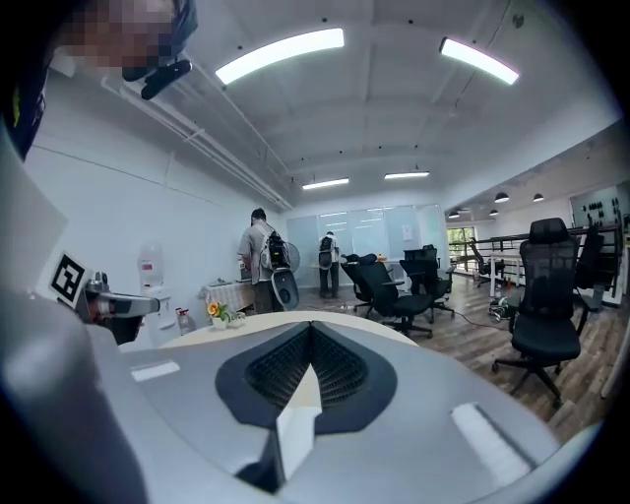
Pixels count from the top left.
The camera sees the spot at <416, 310> at a depth of 1.24 m.
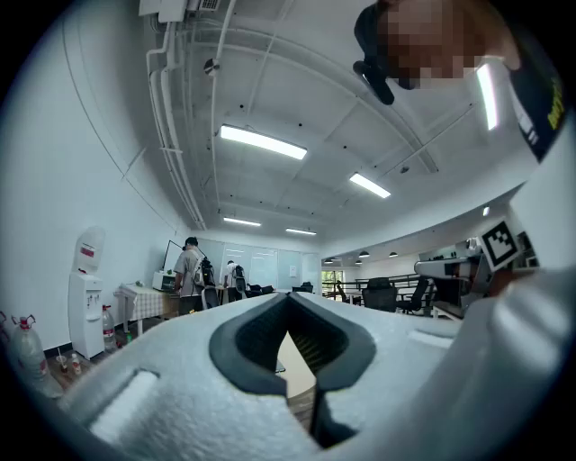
The camera sees the spot at <302, 239> at a depth of 6.15 m.
